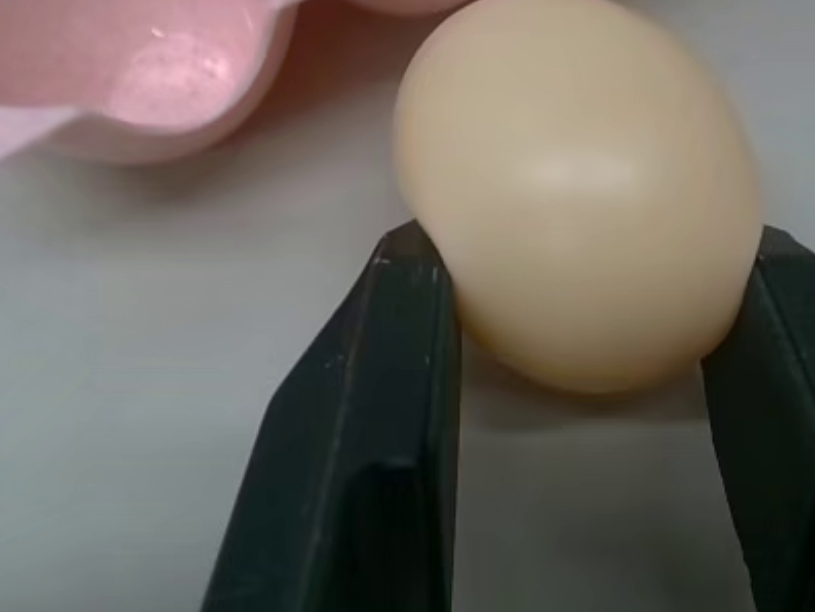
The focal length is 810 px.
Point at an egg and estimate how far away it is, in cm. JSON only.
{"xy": [575, 169], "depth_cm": 7.9}
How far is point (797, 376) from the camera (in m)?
0.07
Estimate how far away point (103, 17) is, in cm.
11.4
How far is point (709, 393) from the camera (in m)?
0.08
